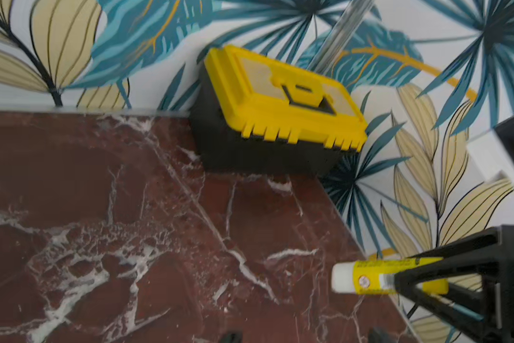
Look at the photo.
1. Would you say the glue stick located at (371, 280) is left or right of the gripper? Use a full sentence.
Compared with the jaws, the glue stick located at (371, 280) is off to the right.
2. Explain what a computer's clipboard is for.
It temporarily holds copied or cut data so that it can be pasted elsewhere.
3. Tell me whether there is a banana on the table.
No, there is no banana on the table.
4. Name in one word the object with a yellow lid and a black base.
Toolbox
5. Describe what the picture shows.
A black gripper is near a yellow glue stick with a white cap on a reddish-brown marbled surface, with a yellow and black toolbox against a leaf-patterned backdrop.
